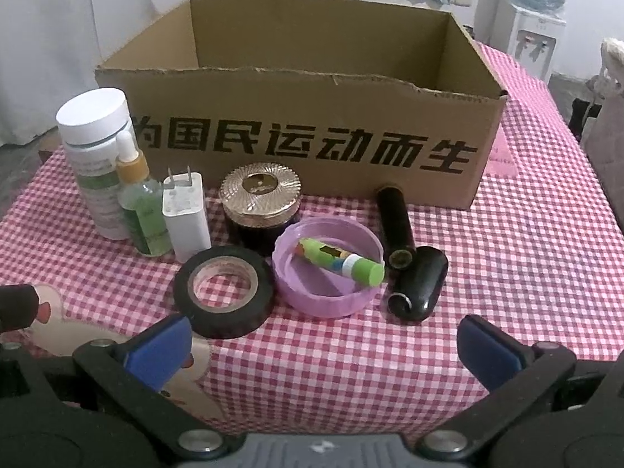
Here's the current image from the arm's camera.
The gripper is over the purple lid and must go to the white charger plug. Which way across the image should it move, left or right? Answer in JSON.
Answer: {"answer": "left"}
To slide the black cap at (420, 289) away from the gold-lidded jar, which way should I push it, right or left, from the camera's view? Answer in JSON.
Answer: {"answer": "right"}
Is it untrue that the black cap at (420, 289) is not right of the black tape roll? Answer in JSON.
Answer: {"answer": "yes"}
Pulling a string tight with the black tube as the anchor and the gold-lidded jar as the far end, which way does it stretch in the image, right or left? Answer in JSON.
Answer: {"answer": "left"}
After a 90-degree counterclockwise rotation of the image, is the purple lid positioned above or below the white charger plug? Answer in JSON.
Answer: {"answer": "above"}
